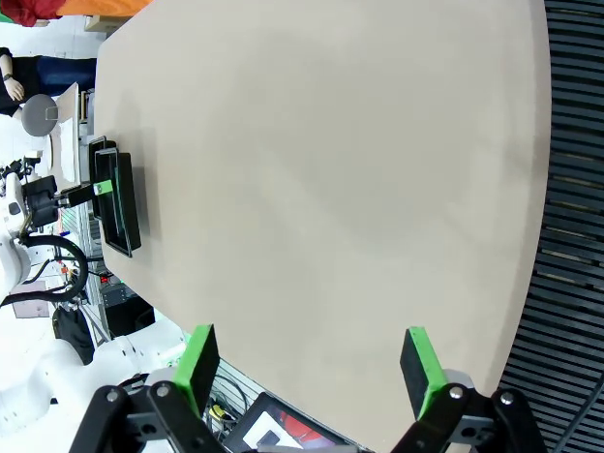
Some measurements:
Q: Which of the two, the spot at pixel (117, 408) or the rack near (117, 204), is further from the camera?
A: The rack near (117, 204)
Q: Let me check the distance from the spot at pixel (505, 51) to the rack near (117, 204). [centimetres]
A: 64.6 centimetres
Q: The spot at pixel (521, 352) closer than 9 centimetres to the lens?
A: No
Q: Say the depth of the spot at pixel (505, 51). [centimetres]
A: 19.3 centimetres
